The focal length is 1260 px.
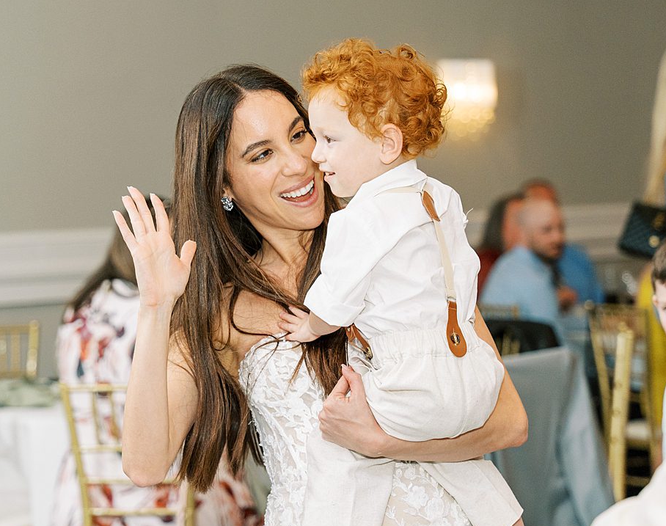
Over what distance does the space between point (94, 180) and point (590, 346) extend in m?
2.40

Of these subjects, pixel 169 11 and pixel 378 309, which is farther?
pixel 169 11

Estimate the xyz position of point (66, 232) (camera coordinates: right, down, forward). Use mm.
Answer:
(-1211, -140, 5777)

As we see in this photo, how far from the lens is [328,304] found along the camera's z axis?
5.69 feet

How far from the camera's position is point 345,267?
173cm

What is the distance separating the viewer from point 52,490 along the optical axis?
419 centimetres

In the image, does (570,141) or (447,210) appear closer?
(447,210)

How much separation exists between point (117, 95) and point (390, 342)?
4.41 metres

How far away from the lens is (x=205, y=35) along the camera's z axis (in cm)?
622

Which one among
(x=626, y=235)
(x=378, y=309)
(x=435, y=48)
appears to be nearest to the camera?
(x=378, y=309)

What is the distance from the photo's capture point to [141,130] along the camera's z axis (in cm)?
602

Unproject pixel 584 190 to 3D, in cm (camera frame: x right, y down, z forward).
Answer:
(162, -47, 804)

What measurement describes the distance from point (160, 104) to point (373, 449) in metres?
4.56

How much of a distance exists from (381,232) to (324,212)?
288 millimetres

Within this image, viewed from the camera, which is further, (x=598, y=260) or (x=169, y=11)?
(x=598, y=260)

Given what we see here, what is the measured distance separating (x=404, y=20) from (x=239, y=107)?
5252mm

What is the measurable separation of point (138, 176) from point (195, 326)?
167 inches

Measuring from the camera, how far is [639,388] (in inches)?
222

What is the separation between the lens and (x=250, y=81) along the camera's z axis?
198cm

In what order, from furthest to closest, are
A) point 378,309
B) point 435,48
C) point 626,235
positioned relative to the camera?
1. point 435,48
2. point 626,235
3. point 378,309

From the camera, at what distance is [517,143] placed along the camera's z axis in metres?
7.67

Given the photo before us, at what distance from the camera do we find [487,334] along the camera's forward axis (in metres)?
1.94

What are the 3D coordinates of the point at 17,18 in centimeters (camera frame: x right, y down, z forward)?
(-140, -109, 567)
